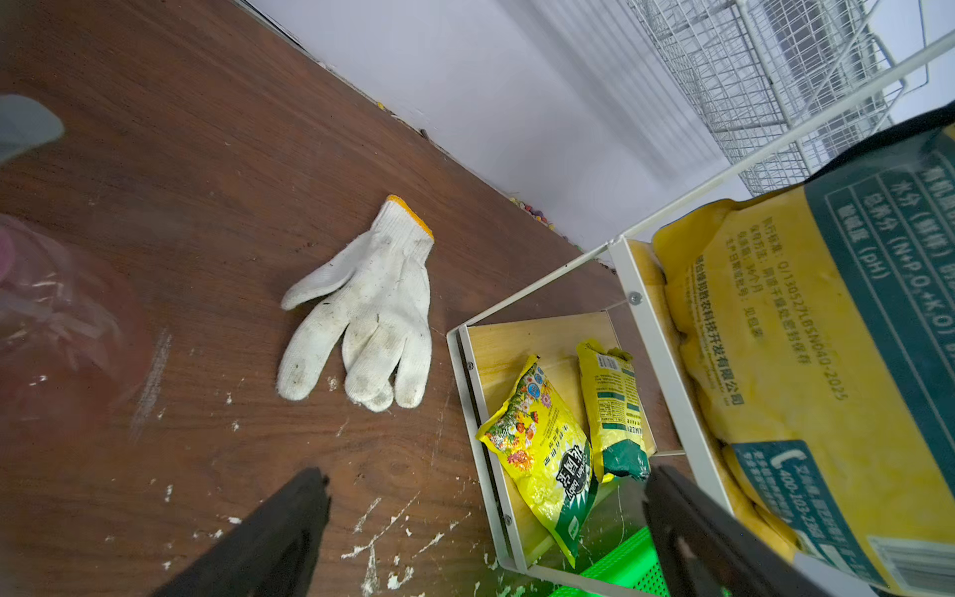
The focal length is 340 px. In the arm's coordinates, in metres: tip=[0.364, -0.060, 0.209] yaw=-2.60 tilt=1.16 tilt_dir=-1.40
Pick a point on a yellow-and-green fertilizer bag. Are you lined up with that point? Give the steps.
Yellow-and-green fertilizer bag: pixel (535, 436)
Spot straight below the gripper: (294, 503)
Offset right in the image ~ 0.168 m
Offset up in the image ~ 0.049 m
Image right, in the arm's axes = (cos(yaw), sin(yaw)) = (cos(-2.60), sin(-2.60)) = (-0.857, -0.516)
Image up, in the arm's axes = (-sin(yaw), cos(yaw)) = (0.516, -0.857)
Move = offset right * image right + offset up * image up = 0.168 * (-0.857, -0.516) + 0.049 * (0.516, -0.857) = (-0.119, -0.129) m
Goal = tip + move = (0.364, -0.060) + (-0.119, -0.129) = (0.245, -0.189) m
Length of the move = sqrt((-0.119)**2 + (-0.129)**2) = 0.176 m
Lined up (within 0.02 m)? 0.176 >= 0.02, so no
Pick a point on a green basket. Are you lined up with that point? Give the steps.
Green basket: pixel (628, 566)
Spot straight below the gripper: (294, 503)
Offset right in the image ~ 0.256 m
Offset up in the image ~ -0.041 m
Image right, in the arm's axes = (cos(yaw), sin(yaw)) = (cos(-2.60), sin(-2.60)) = (-0.857, -0.516)
Image up, in the arm's axes = (-sin(yaw), cos(yaw)) = (0.516, -0.857)
Move = offset right * image right + offset up * image up = 0.256 * (-0.857, -0.516) + (-0.041) * (0.516, -0.857) = (-0.241, -0.097) m
Goal = tip + move = (0.364, -0.060) + (-0.241, -0.097) = (0.123, -0.157) m
Length of the move = sqrt((-0.241)**2 + (-0.097)**2) = 0.260 m
Lined up (within 0.02 m)? 0.260 >= 0.02, so no
